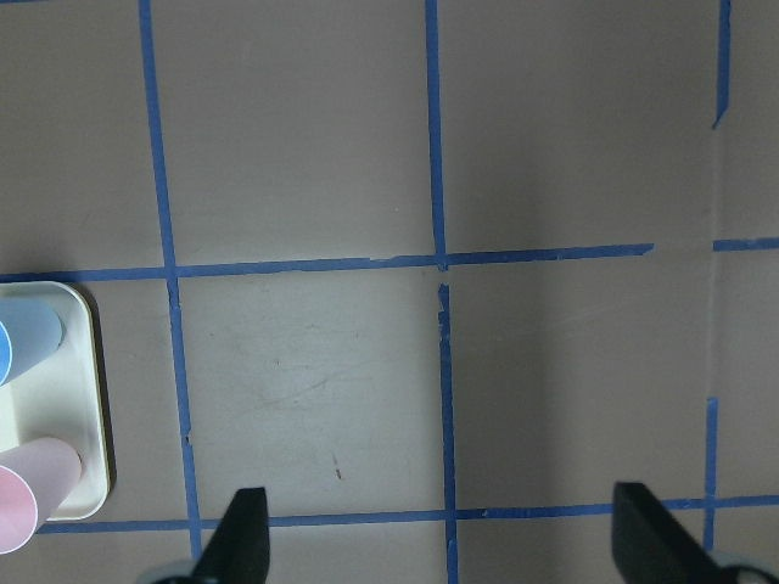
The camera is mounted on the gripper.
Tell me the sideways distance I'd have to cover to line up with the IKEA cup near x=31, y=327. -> Left by 30.8 cm
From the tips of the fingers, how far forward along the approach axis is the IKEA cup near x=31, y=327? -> Approximately 29.5 cm
